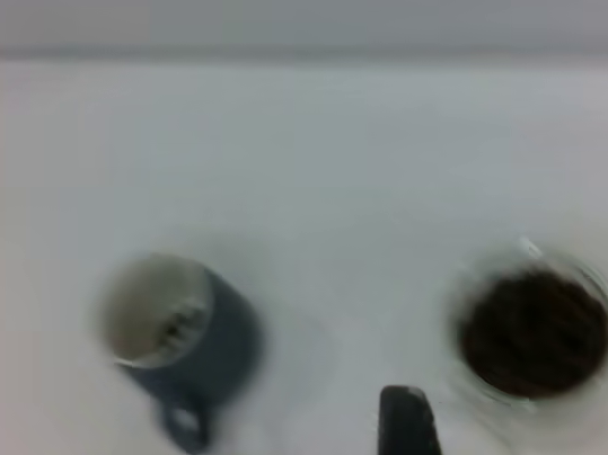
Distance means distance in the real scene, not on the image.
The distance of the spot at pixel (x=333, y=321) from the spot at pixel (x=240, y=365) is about 70 millimetres.
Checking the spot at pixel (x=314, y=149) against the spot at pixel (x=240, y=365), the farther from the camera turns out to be the spot at pixel (x=314, y=149).
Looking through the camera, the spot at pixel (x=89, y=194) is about 599 millimetres away.
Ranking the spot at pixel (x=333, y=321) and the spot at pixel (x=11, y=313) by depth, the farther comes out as the spot at pixel (x=11, y=313).
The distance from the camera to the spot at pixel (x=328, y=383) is 452 millimetres.
